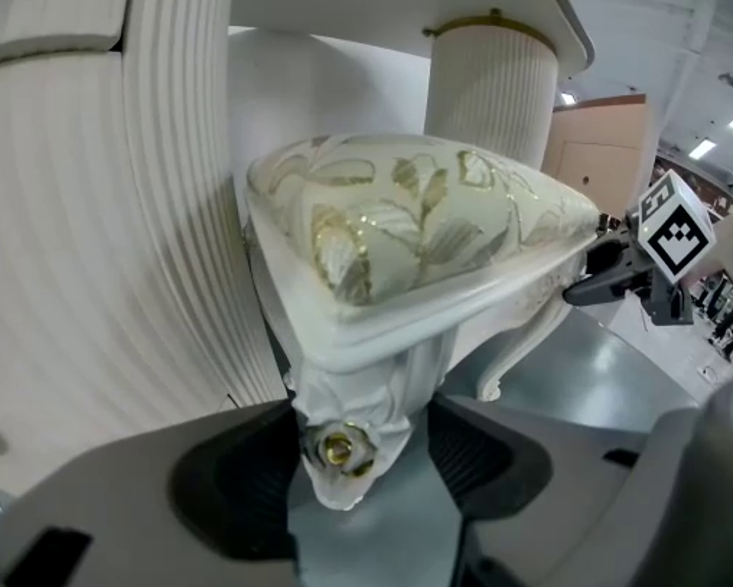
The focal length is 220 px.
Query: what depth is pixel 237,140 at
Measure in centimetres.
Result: 43.4 centimetres.
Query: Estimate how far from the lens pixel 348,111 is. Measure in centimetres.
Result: That's 56.6 centimetres.
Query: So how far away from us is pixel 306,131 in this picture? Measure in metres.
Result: Looks like 0.525 metres.
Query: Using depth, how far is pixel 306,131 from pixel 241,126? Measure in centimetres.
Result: Roughly 18.0 centimetres in a straight line.
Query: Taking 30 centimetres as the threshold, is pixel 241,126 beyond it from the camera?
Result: yes
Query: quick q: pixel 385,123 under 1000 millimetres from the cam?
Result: yes
